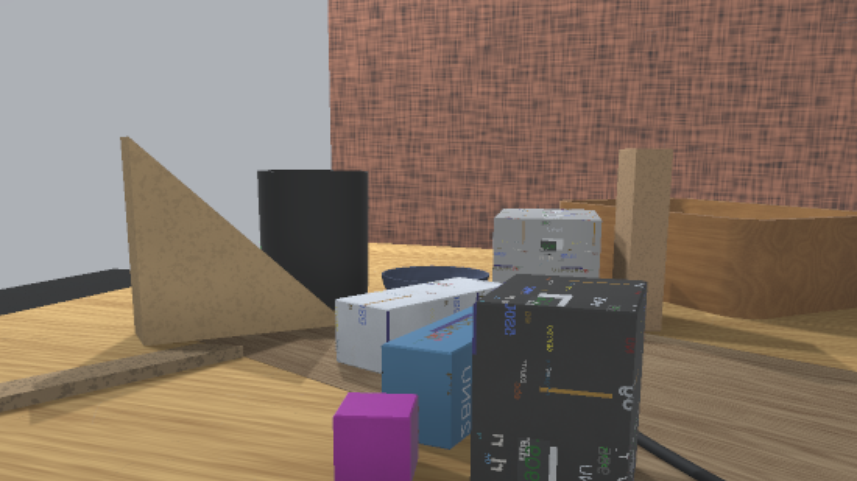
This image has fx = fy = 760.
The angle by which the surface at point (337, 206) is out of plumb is 0°.
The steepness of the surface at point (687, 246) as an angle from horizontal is 90°.
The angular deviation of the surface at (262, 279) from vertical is 0°.
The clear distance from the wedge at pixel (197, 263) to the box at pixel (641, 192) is 19.7 cm.
